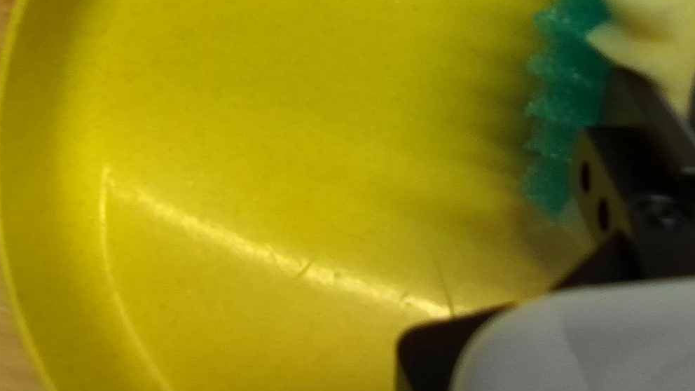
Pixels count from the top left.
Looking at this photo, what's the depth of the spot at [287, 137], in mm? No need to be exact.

207 millimetres

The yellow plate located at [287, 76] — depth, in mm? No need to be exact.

203 millimetres

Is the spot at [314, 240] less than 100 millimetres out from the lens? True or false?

False

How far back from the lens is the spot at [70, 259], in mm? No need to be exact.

212 millimetres

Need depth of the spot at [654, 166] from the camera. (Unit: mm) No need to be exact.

128 millimetres

